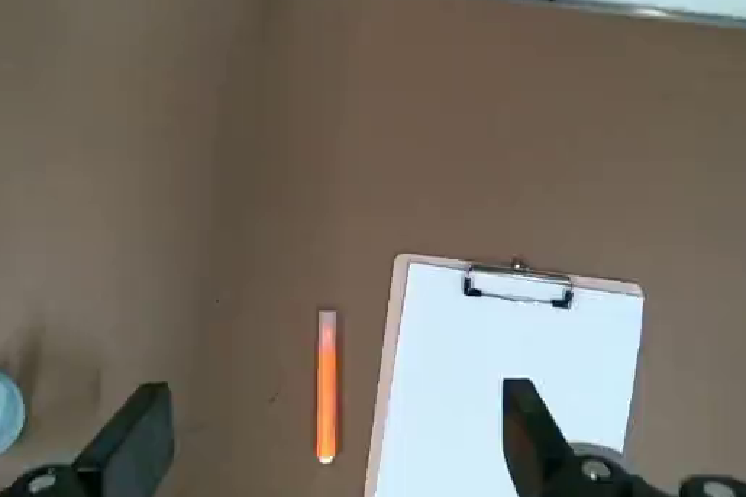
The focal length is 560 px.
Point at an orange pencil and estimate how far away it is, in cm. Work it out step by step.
Position in the image: (328, 387)
Edge pixels: (326, 310), (326, 462)
Size in pixels = 462 − 310 = 152 px
Actual size ≈ 13.4 cm
Depth = focal length × actual size ÷ size in pixels = 560 × 13.4 ÷ 152 = 49.4 cm
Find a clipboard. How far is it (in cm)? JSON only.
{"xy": [459, 315], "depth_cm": 50.1}
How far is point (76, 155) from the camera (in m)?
0.51
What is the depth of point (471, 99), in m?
0.51
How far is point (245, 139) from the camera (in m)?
0.51
